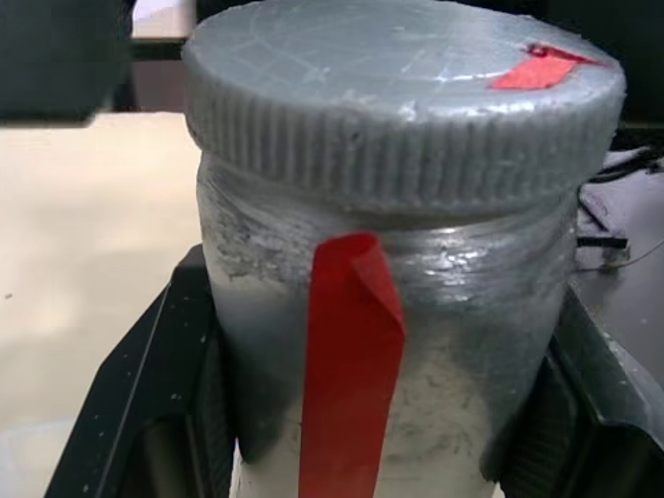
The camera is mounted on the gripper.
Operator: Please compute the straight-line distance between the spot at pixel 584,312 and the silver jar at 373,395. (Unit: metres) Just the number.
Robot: 0.032
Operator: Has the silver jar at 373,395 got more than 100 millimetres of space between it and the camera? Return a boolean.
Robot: false
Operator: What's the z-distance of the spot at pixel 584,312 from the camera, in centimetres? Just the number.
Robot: 7.2
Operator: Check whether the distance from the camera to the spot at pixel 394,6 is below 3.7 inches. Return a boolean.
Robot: true
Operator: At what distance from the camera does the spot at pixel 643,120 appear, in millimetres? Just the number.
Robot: 62
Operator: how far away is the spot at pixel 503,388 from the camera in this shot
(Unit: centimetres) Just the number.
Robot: 6.3
